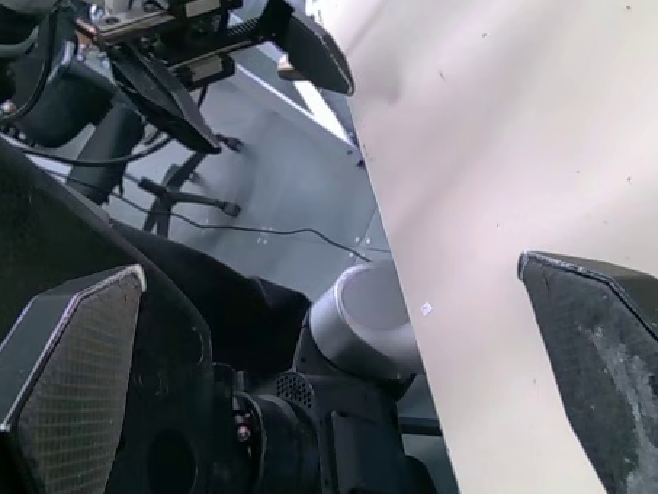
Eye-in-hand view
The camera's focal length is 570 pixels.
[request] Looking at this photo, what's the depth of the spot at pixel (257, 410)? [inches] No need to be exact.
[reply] Its depth is about 12 inches.
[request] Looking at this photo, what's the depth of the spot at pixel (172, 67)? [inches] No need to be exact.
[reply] Its depth is about 11 inches.
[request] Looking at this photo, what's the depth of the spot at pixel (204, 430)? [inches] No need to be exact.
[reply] Its depth is about 10 inches.
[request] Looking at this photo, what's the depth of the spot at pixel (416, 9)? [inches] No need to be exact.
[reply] Its depth is about 12 inches.
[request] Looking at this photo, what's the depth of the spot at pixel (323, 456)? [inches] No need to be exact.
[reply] Its depth is about 12 inches.
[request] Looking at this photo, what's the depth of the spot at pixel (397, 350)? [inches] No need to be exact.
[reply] Its depth is about 16 inches.
